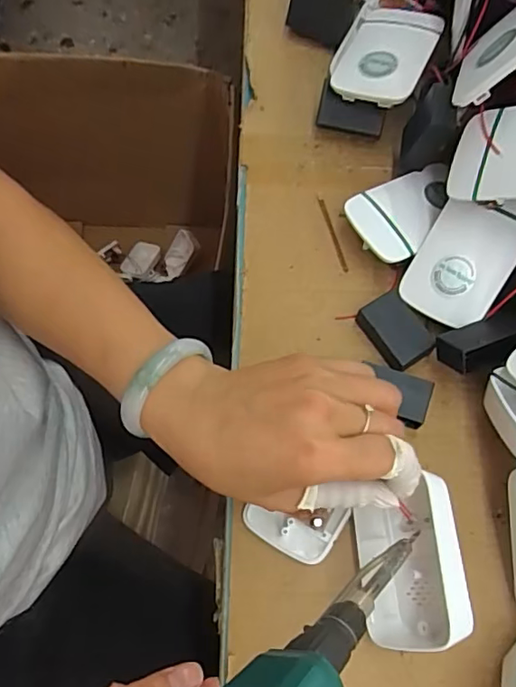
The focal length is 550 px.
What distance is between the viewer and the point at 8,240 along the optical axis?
1.105 feet

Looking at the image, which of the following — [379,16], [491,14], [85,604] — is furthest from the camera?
[85,604]

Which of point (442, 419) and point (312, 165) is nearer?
point (442, 419)

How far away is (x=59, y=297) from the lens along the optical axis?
1.099 feet

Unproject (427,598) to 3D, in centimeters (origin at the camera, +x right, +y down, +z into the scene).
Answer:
(9.7, 14.6, 29.5)

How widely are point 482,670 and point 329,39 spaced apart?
18.33 inches

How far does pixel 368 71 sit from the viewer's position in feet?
1.364

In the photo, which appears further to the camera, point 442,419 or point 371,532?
point 442,419

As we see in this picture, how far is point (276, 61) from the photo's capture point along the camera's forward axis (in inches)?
18.48

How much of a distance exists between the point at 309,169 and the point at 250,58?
0.104 metres

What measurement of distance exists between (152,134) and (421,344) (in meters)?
0.865

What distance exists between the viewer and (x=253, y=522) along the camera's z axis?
0.325 m

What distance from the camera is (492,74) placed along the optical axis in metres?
0.332

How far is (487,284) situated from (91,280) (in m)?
0.245

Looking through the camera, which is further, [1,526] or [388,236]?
[388,236]

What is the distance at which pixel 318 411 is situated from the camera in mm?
251

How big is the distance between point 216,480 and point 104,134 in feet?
3.160

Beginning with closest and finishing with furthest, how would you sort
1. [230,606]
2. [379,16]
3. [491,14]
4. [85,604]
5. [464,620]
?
[464,620], [230,606], [491,14], [379,16], [85,604]

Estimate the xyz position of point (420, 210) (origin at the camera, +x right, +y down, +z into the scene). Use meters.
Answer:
(0.112, -0.087, 0.396)

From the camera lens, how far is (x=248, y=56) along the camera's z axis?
0.471 metres

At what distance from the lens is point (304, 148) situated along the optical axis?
17.40 inches

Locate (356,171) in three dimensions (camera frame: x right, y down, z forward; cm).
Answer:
(7.4, -12.3, 43.5)

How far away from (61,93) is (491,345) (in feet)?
3.073
